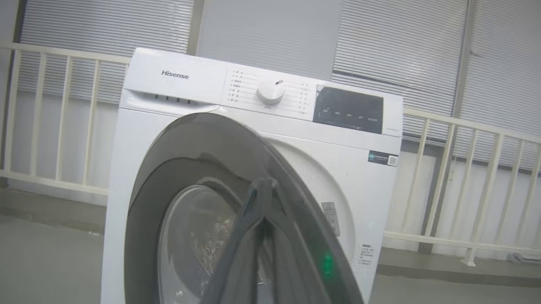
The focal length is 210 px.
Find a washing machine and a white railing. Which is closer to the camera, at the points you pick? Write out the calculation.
Washing machine: at (292, 133), depth ≈ 42.9 cm
White railing: at (472, 243), depth ≈ 122.9 cm
Comparison: 42.9 < 122.9
Closer: washing machine
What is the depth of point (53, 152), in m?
0.993
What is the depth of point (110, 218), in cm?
41.8
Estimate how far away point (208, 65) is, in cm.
42.1
